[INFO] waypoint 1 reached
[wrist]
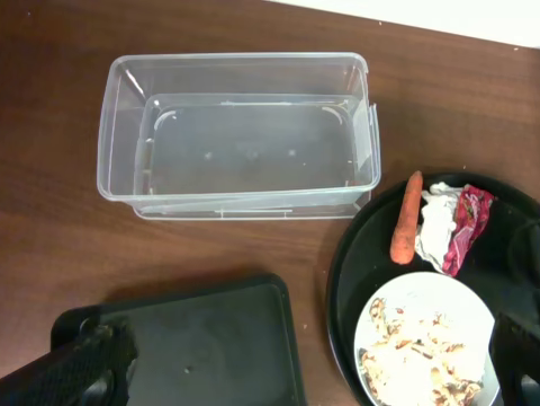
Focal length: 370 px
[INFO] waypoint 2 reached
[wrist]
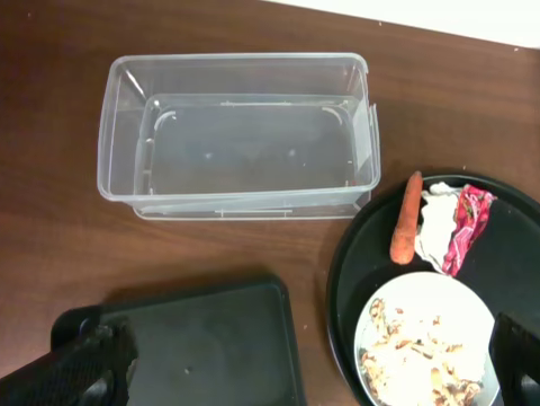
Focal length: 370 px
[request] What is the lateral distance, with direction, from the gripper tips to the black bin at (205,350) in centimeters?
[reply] Left by 13.8cm.
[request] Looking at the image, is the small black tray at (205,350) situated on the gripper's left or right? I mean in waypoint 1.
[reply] Left.
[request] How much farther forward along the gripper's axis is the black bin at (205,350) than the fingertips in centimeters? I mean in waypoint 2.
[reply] 25.3cm.
